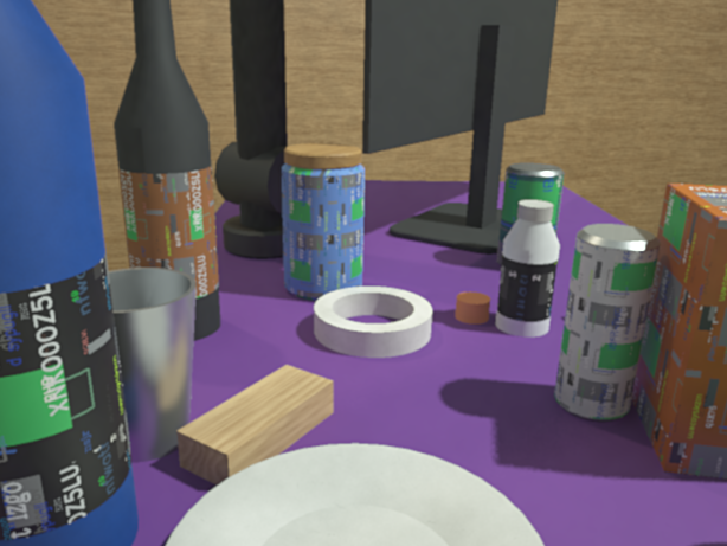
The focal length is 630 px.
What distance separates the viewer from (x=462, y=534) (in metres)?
0.33

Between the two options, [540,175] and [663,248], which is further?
[540,175]

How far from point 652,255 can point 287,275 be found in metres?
0.37

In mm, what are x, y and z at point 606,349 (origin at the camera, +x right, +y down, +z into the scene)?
(165, 52, 426)

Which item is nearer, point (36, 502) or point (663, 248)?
point (36, 502)

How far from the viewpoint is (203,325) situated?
1.839 feet

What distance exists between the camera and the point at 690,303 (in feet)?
1.22

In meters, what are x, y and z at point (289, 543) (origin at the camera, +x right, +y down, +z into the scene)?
(-0.039, 0.141, 0.327)

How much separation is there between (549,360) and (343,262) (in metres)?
0.22

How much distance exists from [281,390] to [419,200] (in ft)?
2.36

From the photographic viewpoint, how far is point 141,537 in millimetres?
334

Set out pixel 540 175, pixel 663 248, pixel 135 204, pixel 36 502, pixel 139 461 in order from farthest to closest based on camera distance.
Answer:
pixel 540 175
pixel 135 204
pixel 663 248
pixel 139 461
pixel 36 502

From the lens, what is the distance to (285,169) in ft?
2.05

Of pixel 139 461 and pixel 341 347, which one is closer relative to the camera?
pixel 139 461

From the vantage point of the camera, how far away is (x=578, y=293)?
1.411ft

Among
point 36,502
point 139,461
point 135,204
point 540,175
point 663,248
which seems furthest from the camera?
point 540,175

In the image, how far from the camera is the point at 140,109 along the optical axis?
49.2 centimetres

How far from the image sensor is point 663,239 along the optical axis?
0.43 m

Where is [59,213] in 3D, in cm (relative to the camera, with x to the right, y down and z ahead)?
(-12.2, -2.4, 25.2)

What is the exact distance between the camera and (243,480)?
356mm

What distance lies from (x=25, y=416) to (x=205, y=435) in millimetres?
132

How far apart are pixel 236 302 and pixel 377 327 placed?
180mm

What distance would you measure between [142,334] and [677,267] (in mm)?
330
